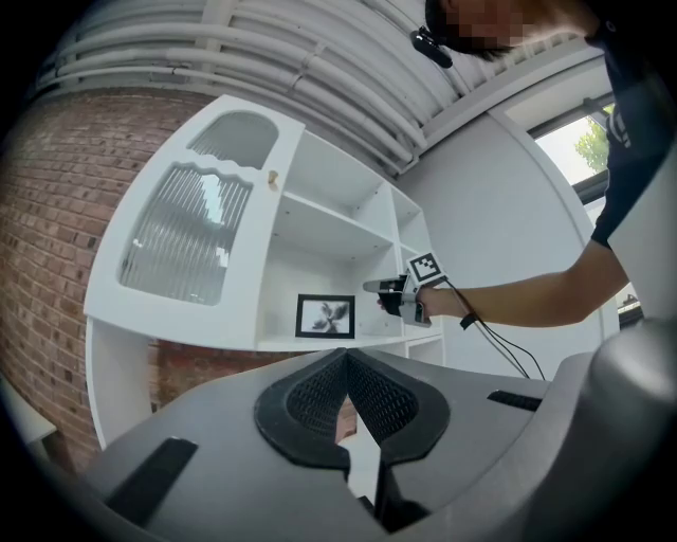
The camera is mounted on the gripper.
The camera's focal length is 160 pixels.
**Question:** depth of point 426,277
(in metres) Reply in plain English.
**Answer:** The camera is separated from point 426,277 by 0.311 m.

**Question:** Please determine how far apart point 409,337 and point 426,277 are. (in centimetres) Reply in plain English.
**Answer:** Going straight from point 409,337 to point 426,277 covers 24.1 cm.

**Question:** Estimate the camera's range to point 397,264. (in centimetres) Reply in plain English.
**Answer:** From the lens, point 397,264 is about 52.2 cm away.

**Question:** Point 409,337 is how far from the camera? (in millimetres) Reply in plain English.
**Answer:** Relative to the camera, point 409,337 sits at a depth of 453 mm.

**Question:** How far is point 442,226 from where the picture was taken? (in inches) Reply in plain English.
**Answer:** Point 442,226 appears at a camera distance of 39.9 in.

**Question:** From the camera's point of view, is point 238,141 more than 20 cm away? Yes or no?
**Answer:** Yes.

